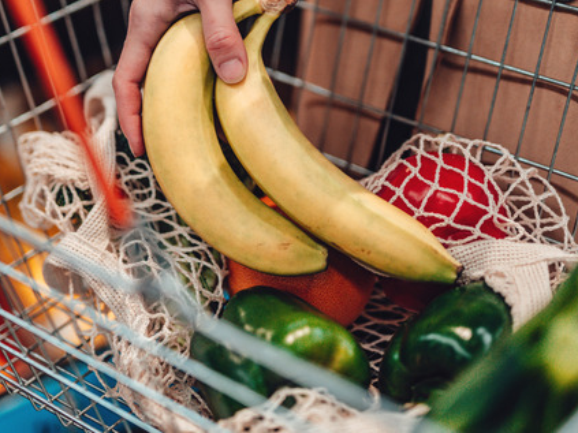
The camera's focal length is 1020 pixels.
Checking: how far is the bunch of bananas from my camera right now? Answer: 0.566 metres
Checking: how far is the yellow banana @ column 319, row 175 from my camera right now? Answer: 0.562 metres
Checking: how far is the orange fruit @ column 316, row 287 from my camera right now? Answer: 0.571 metres
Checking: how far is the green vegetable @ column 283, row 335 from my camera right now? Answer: 0.510 metres
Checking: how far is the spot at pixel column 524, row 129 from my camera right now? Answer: 0.667 metres
